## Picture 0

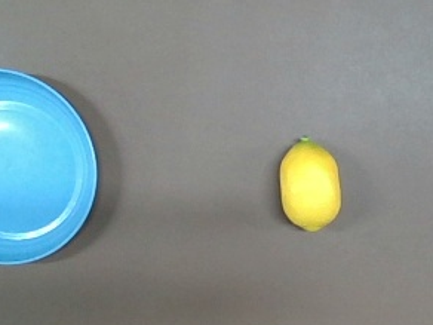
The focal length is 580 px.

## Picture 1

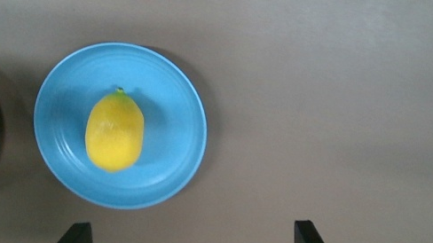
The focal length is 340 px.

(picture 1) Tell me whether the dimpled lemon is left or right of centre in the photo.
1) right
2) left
2
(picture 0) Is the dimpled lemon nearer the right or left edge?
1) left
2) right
2
